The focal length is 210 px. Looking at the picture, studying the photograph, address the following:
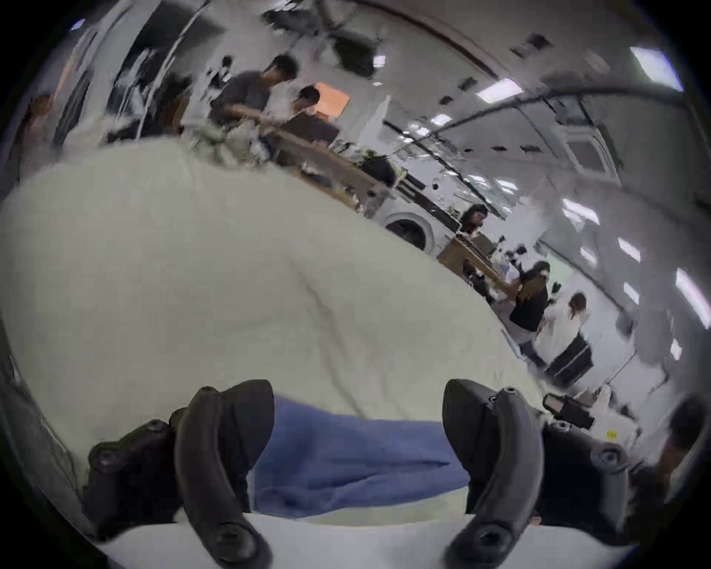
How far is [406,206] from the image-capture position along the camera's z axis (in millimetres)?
1352

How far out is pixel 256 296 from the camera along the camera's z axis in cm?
25.7

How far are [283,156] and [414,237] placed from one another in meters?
1.228

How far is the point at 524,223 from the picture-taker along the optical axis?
16.180 ft

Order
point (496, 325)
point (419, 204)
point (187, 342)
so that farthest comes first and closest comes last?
point (419, 204), point (496, 325), point (187, 342)

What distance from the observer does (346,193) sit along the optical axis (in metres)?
1.891

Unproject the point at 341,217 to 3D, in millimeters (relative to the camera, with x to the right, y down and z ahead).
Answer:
(-54, -258, 774)

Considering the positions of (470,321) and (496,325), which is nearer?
(470,321)

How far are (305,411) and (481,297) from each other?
140.2 cm

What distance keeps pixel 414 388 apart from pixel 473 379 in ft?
0.738

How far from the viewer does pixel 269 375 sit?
0.630 ft

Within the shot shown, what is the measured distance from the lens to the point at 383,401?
247 millimetres

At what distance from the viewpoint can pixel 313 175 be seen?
179.5 cm

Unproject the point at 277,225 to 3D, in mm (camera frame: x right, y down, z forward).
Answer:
(-171, -132, 432)

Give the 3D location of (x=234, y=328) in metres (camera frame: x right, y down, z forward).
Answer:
(-0.134, 0.048, 0.206)

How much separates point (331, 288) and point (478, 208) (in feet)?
7.412

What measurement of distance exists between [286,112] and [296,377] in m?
2.162

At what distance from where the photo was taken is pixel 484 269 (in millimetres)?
1539

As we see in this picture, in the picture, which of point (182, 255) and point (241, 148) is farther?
point (241, 148)

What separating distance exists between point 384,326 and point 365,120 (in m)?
6.285

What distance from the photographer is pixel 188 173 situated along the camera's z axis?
0.373m

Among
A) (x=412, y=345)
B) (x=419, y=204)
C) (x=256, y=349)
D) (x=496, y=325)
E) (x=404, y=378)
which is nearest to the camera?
(x=256, y=349)

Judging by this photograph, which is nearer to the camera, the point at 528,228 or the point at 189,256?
the point at 189,256
